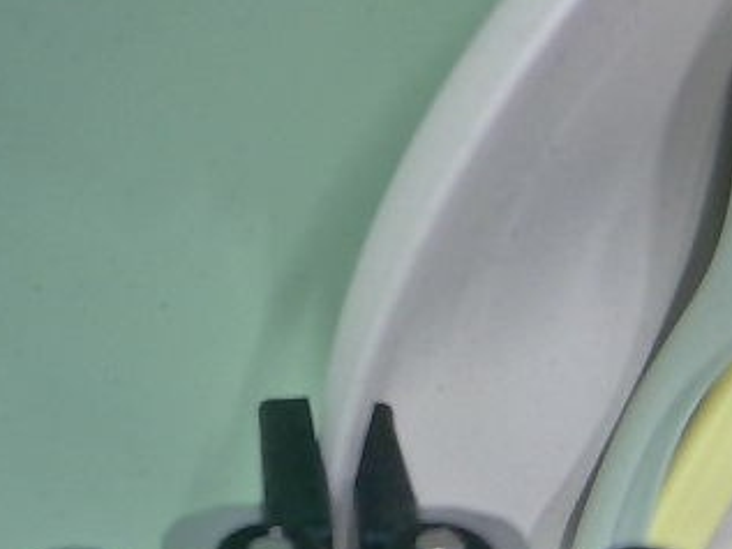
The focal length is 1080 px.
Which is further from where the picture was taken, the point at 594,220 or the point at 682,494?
the point at 682,494

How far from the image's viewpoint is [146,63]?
156mm

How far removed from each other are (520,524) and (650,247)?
5.4cm

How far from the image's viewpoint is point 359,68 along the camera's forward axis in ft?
0.577

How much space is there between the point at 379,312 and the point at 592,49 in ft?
0.151

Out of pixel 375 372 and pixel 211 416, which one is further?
pixel 211 416

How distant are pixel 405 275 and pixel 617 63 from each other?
0.042 metres

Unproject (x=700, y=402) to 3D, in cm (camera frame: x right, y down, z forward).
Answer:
(5.9, 2.2, 20.1)

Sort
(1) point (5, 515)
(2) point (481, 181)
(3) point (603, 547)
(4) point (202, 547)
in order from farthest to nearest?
(3) point (603, 547) → (1) point (5, 515) → (2) point (481, 181) → (4) point (202, 547)

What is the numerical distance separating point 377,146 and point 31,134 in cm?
5.9

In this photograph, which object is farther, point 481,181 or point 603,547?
point 603,547

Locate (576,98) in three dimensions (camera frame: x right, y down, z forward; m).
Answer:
(0.029, -0.025, 0.153)

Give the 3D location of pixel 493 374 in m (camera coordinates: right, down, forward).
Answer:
(0.020, 0.016, 0.175)

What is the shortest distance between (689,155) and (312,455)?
0.077 m

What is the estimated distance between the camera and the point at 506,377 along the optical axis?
17.7cm

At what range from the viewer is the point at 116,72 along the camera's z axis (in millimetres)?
155

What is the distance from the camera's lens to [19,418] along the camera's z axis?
0.169 meters

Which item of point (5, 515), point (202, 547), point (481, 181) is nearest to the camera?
point (202, 547)

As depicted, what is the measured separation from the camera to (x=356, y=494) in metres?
0.137

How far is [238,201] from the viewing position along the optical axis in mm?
174

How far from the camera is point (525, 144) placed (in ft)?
0.498

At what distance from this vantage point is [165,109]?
161 mm
